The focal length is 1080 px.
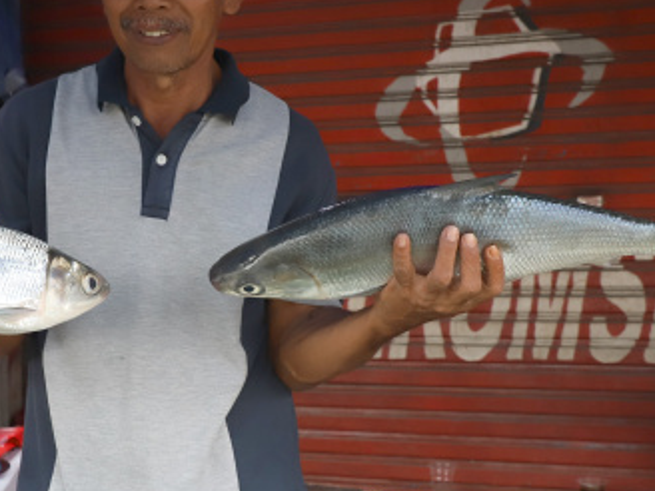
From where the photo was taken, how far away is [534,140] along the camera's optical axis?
6.36 metres

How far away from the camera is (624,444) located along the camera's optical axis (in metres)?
6.39

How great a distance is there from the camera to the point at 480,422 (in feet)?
21.4

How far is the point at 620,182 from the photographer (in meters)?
6.36

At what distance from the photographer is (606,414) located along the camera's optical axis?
640 cm

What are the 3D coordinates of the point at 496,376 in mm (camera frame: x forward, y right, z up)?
(6462, 967, -764)

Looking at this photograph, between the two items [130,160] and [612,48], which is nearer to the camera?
[130,160]

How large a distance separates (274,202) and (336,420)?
4020 millimetres

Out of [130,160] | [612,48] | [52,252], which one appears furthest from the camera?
[612,48]

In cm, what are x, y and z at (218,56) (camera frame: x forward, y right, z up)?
(288, -29, 50)

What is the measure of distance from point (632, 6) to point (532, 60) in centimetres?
59

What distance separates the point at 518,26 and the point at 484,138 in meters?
0.65

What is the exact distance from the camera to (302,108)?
652cm

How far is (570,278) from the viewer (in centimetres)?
633

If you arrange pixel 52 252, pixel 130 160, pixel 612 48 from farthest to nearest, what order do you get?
pixel 612 48
pixel 130 160
pixel 52 252

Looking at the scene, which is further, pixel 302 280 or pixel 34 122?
pixel 34 122

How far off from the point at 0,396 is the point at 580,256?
16.6ft

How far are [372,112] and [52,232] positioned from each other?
4002mm

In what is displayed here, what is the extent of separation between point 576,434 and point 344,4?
9.29 ft

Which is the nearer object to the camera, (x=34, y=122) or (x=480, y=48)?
(x=34, y=122)

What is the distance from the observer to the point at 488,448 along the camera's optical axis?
6.52 metres

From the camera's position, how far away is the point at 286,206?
280 centimetres

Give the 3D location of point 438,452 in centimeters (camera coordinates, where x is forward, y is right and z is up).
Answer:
(656, 65, -124)
